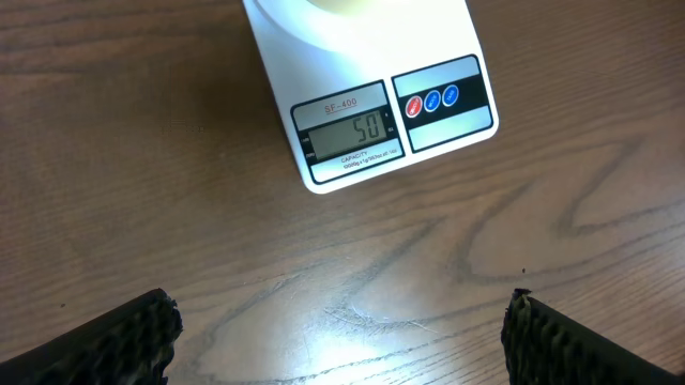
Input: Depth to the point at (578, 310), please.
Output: 280 mm
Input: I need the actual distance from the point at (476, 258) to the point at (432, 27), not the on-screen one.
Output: 174 mm
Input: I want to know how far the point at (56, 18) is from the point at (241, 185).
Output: 164 mm
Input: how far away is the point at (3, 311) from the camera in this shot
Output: 219 mm
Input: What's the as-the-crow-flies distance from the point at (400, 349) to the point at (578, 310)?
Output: 152 mm
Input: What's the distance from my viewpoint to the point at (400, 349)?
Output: 257 mm
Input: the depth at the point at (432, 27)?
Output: 244 mm
